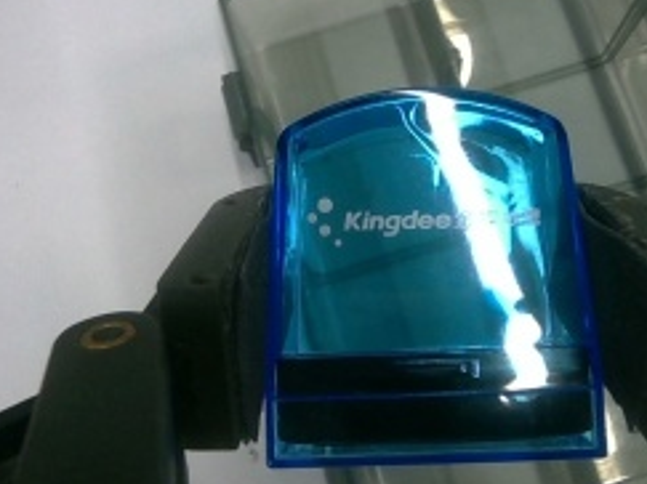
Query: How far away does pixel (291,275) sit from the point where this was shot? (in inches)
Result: 3.5 inches
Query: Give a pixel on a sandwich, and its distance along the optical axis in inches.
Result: Can't see any sandwich
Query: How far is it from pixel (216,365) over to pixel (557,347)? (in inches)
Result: 1.9 inches
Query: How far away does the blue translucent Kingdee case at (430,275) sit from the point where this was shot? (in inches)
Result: 3.4 inches
